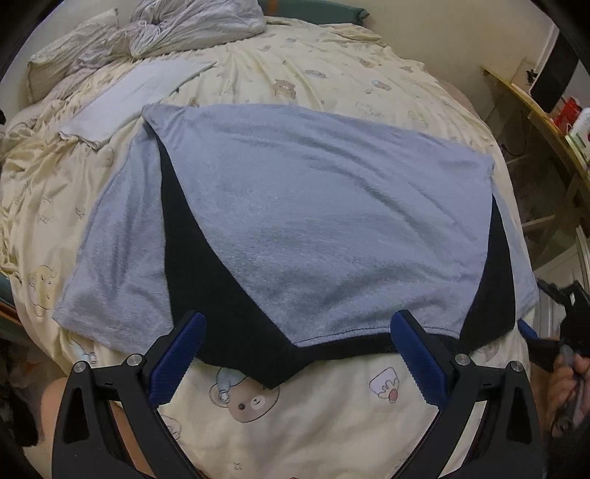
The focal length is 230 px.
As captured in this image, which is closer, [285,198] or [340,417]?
[340,417]

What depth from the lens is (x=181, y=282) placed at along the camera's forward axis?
19.6cm

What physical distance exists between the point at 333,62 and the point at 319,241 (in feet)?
1.99

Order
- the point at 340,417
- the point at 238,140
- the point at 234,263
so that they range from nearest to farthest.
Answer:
the point at 340,417, the point at 234,263, the point at 238,140

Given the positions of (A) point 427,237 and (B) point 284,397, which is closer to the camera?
(B) point 284,397

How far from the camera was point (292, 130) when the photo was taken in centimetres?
29.8

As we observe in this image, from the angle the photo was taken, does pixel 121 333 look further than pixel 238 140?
No

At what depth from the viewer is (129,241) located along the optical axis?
8.25 inches

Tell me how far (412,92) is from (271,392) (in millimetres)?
717

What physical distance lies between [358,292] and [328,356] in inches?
2.56

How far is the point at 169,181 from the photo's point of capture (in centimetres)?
24.4

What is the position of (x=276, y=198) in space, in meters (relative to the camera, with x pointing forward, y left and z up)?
(0.245, 0.020, 0.051)

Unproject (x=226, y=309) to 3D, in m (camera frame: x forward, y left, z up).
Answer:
(0.187, 0.060, -0.057)

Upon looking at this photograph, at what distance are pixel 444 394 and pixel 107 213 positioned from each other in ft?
1.15

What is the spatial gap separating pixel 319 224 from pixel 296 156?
0.11 meters

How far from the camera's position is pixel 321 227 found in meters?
0.23

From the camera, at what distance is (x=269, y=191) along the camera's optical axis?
24.9 cm

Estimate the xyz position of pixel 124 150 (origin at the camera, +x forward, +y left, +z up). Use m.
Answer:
(0.272, 0.281, 0.155)

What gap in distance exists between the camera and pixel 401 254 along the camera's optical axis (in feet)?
0.74

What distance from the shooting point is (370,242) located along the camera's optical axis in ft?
0.74

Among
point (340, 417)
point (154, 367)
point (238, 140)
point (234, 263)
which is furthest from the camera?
point (238, 140)

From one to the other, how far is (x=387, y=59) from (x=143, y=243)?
962 millimetres

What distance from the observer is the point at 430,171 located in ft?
0.99
